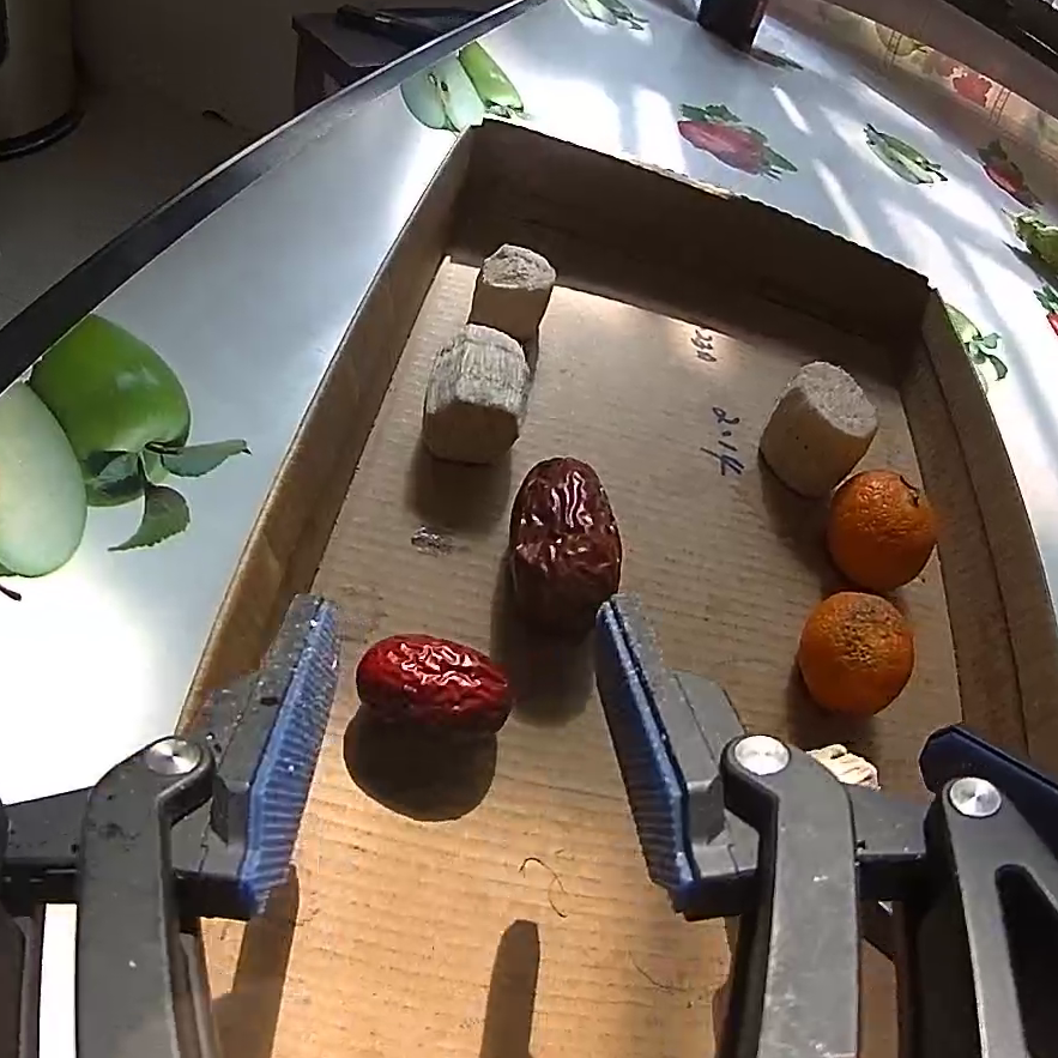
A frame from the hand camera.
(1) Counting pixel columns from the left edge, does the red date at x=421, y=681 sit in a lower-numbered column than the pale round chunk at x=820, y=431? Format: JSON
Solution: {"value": "yes"}
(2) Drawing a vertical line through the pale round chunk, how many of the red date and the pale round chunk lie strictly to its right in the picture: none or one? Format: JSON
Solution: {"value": "none"}
